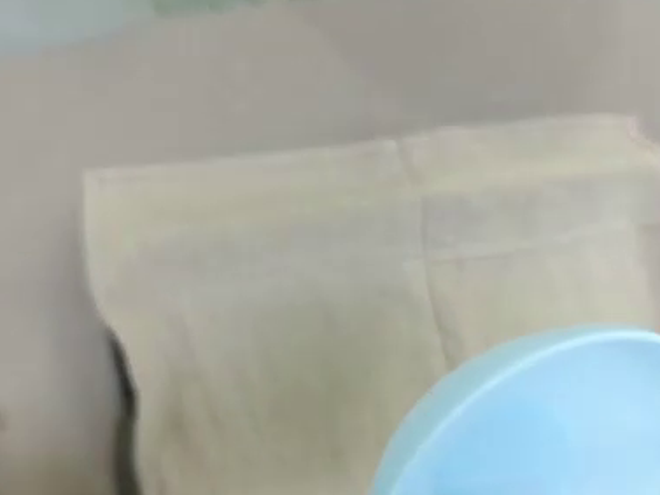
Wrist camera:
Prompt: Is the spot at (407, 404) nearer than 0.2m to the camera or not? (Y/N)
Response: N

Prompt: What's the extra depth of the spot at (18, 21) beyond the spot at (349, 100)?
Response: The spot at (18, 21) sits 0.708m further back.

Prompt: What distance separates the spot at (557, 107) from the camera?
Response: I'd estimate 0.455m.

